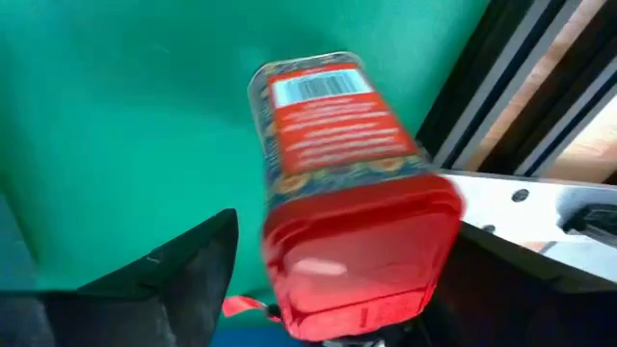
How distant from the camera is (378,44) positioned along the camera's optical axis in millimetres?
129

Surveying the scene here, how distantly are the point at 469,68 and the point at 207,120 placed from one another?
0.385 feet

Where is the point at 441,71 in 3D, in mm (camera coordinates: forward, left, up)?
(141, -61, 45)

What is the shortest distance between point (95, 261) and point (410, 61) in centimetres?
20.4

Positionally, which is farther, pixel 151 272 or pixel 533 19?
pixel 533 19

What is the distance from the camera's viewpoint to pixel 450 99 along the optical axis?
0.482ft

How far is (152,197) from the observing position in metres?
0.160

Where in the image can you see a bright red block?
(348, 183)

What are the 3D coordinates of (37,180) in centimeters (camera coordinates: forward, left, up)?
(14.3, 12.4, -0.4)

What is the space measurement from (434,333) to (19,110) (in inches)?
8.13

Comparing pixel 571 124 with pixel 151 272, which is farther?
pixel 571 124

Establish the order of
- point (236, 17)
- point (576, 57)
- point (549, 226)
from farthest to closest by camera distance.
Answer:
1. point (549, 226)
2. point (576, 57)
3. point (236, 17)

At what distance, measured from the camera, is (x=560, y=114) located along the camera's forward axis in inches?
5.89

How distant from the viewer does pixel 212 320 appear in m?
0.083

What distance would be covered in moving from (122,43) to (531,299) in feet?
0.467

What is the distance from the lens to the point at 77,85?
119 millimetres

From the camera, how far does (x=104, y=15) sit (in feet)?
0.348

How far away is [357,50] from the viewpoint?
0.129 metres
